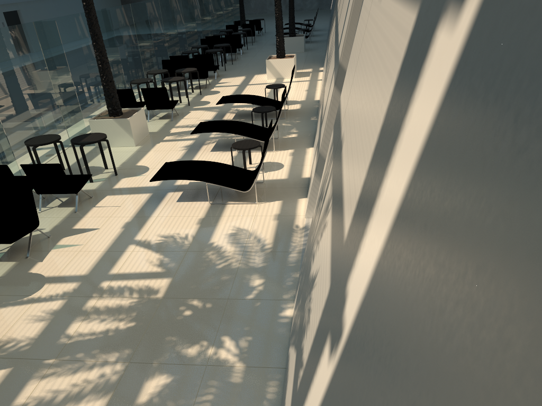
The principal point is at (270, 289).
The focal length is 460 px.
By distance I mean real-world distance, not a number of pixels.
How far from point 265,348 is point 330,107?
11.5 ft

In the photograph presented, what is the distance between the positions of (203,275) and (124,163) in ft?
17.0

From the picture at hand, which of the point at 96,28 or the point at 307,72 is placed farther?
the point at 307,72

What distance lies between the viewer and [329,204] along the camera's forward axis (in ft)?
10.6

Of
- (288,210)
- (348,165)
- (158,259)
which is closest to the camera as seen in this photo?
(348,165)

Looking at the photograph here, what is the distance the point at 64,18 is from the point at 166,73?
18.6ft

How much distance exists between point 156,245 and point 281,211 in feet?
6.77

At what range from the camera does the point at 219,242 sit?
22.1 ft

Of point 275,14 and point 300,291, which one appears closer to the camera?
point 300,291

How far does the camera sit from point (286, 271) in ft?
19.7

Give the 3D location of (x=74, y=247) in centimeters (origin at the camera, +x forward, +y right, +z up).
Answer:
(691, -294, 62)

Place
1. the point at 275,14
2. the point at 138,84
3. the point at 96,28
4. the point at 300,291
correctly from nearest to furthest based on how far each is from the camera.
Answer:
the point at 300,291, the point at 96,28, the point at 138,84, the point at 275,14

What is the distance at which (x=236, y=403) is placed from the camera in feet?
13.8

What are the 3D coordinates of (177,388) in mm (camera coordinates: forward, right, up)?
(4407, -897, -957)

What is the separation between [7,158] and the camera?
858 centimetres

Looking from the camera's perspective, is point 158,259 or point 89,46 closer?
point 158,259

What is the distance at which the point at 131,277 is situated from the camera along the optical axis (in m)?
6.12

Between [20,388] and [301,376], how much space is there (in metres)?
3.18

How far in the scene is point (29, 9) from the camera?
90.9ft

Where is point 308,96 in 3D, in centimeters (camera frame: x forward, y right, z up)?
(1401, 113, 585)

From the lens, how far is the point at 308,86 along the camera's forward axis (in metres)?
15.2

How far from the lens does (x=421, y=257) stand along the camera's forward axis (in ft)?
2.98

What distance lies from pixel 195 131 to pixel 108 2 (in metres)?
35.7
